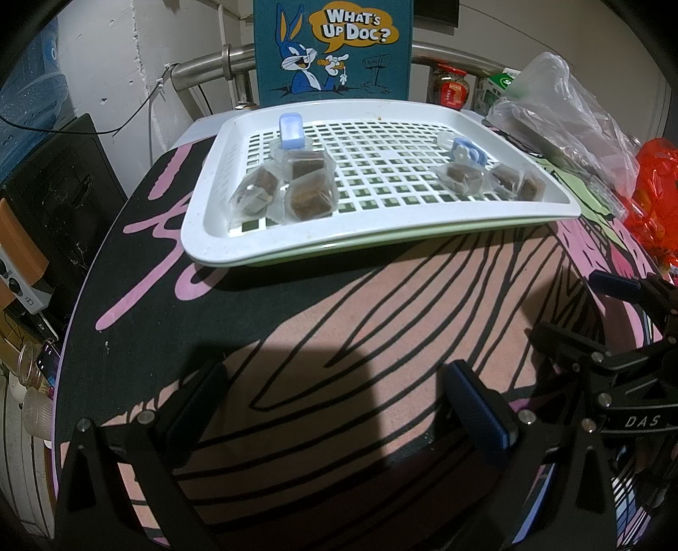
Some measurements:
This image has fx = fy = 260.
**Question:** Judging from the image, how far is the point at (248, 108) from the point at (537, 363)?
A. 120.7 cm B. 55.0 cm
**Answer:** B. 55.0 cm

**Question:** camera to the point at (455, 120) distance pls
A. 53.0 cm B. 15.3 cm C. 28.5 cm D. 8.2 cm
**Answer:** C. 28.5 cm

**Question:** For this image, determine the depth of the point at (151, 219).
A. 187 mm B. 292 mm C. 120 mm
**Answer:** A. 187 mm

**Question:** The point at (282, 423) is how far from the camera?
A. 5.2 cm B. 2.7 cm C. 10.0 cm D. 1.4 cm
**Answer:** C. 10.0 cm

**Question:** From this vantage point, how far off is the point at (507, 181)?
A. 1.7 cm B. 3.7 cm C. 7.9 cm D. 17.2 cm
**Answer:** D. 17.2 cm

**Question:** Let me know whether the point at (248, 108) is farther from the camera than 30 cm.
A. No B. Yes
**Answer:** B. Yes

